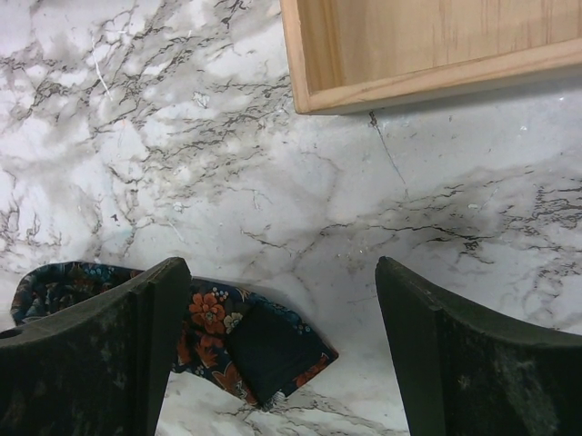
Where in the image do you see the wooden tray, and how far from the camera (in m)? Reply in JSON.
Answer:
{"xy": [409, 45], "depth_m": 0.148}

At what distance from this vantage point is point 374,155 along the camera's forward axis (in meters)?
0.17

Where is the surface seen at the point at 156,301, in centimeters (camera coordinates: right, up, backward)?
(-4.5, -2.6, -11.6)

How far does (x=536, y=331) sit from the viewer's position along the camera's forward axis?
0.07 metres

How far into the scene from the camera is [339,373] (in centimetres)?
20.6

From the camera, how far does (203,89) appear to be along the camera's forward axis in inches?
7.85

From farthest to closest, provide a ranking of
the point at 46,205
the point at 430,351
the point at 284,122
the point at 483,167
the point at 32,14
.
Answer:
the point at 46,205 → the point at 32,14 → the point at 284,122 → the point at 483,167 → the point at 430,351

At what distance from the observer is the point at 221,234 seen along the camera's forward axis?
219mm

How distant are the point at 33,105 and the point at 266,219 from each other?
0.688 ft

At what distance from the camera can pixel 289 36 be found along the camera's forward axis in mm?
122

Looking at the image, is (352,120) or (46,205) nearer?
(352,120)

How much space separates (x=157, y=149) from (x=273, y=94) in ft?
0.29

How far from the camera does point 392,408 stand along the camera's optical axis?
0.648 feet

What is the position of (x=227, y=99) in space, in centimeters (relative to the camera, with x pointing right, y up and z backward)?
(-3.6, 6.6, -19.4)

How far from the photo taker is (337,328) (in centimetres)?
20.0

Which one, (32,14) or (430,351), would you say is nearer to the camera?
(430,351)

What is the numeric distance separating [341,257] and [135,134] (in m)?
0.15

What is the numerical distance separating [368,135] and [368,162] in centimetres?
1.2
